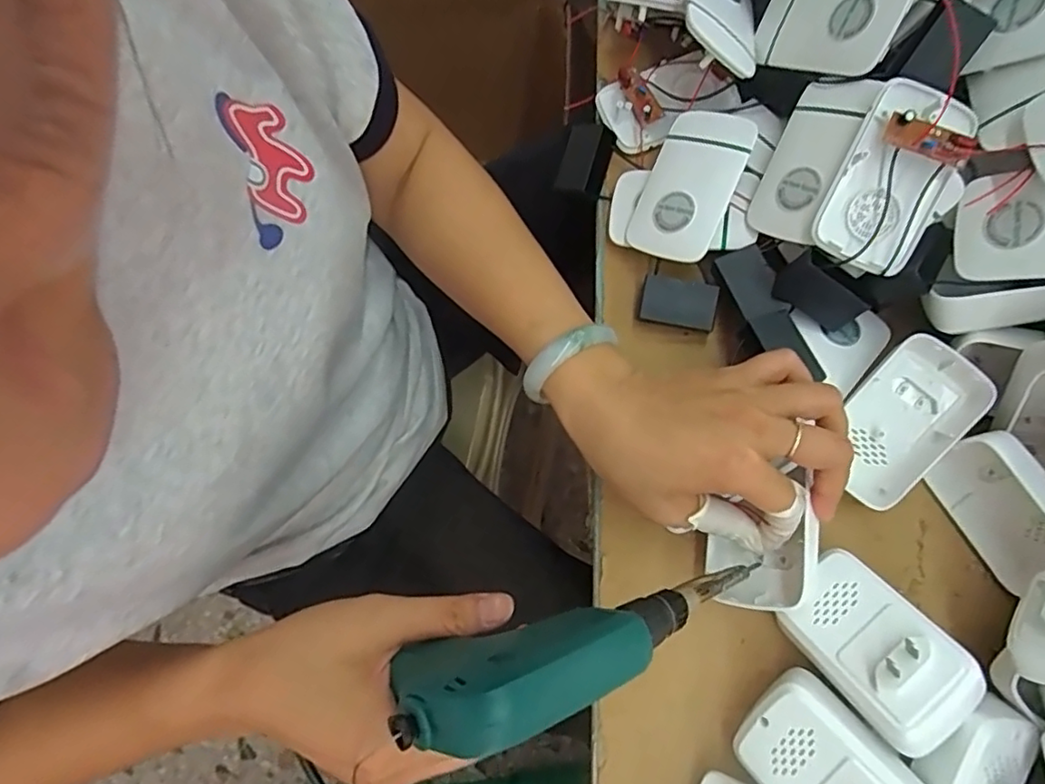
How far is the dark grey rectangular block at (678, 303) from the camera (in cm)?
38.1
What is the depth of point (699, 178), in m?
0.37
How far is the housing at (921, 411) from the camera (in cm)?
35.4
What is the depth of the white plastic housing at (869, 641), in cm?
30.5
